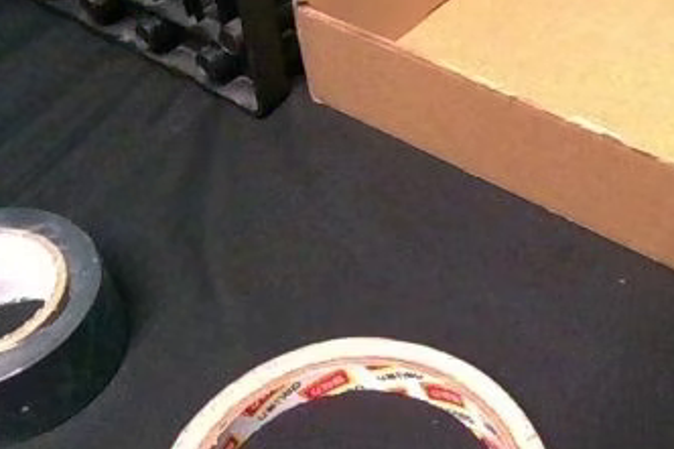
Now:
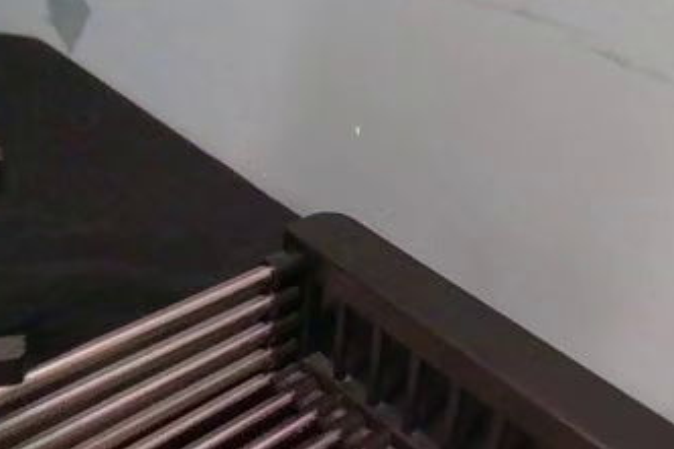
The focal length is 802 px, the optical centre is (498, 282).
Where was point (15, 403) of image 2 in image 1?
out of view
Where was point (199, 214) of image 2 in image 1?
out of view
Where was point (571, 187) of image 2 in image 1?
out of view
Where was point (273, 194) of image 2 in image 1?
out of view
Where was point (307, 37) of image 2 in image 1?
out of view
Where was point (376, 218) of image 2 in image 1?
out of view
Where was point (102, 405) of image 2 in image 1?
out of view
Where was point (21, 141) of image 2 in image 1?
out of view
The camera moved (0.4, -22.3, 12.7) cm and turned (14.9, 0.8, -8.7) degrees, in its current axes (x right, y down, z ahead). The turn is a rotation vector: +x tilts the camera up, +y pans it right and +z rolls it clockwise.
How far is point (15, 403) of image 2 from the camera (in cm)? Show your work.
In image 1: out of view, so can't triangulate
Depth by eye ≈ 27.7 cm
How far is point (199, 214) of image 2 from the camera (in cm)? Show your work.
In image 1: out of view, so can't triangulate
Depth by eye ≈ 51.6 cm
